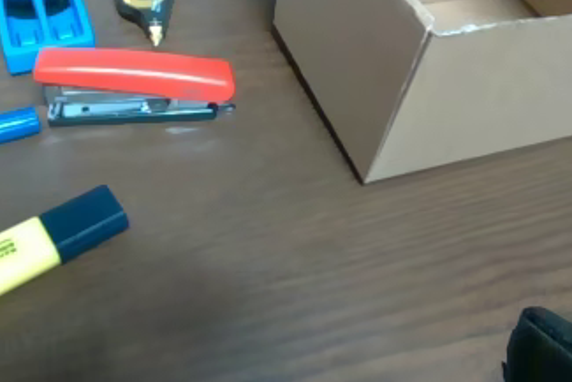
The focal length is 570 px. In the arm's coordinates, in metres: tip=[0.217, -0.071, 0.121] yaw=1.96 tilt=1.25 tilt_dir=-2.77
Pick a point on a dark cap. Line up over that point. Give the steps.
Dark cap: pixel (85, 220)
Spot straight below the gripper: below the image
Gap right in the image ~ -0.061 m
Gap up in the image ~ 0.108 m
Image right, in the arm's axes = (cos(yaw), sin(yaw)) = (cos(1.96), sin(1.96)) = (-0.379, 0.925)
Image up, in the arm's axes = (-sin(yaw), cos(yaw)) = (-0.925, -0.379)
Move = gap right * image right + gap up * image up = -0.061 * (-0.379, 0.925) + 0.108 * (-0.925, -0.379) = (-0.077, -0.097) m
New position = tip + move = (0.217, -0.071) + (-0.077, -0.097) = (0.140, -0.168) m
Distance to move = sqrt((-0.077)**2 + (-0.097)**2) = 0.124 m
Lined up already (within 0.02 m)? 0.124 >= 0.02, so no
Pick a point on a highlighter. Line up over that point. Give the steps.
Highlighter: pixel (7, 259)
Spot straight below the gripper: below the image
Gap right in the image ~ -0.089 m
Gap up in the image ~ 0.088 m
Image right, in the arm's axes = (cos(yaw), sin(yaw)) = (cos(1.96), sin(1.96)) = (-0.379, 0.925)
Image up, in the arm's axes = (-sin(yaw), cos(yaw)) = (-0.925, -0.379)
Move = gap right * image right + gap up * image up = -0.089 * (-0.379, 0.925) + 0.088 * (-0.925, -0.379) = (-0.048, -0.116) m
New position = tip + move = (0.217, -0.071) + (-0.048, -0.116) = (0.169, -0.187) m
Distance to move = sqrt((-0.048)**2 + (-0.116)**2) = 0.126 m
Lined up already (within 0.02 m)? 0.126 >= 0.02, so no
